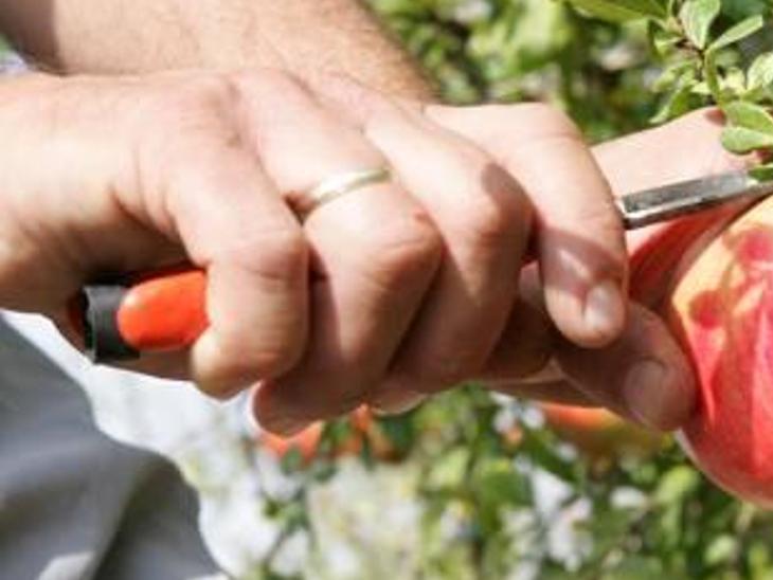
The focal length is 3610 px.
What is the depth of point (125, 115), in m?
0.795
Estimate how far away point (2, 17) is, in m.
1.020
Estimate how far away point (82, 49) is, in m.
1.027
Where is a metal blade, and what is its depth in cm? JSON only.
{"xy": [717, 193], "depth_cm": 85.3}
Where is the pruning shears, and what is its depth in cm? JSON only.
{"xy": [182, 288], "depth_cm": 78.9}
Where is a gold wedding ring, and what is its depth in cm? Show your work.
Position in the image: (338, 188)
Edges: (291, 207), (390, 169)
Apparent span = √((390 − 291)² + (207 − 169)²) = 106 px
Physical span ≈ 2.3 cm
Distance from the camera = focal length × physical span / apparent span = 3610 × 2.3 / 106 = 78.3 cm
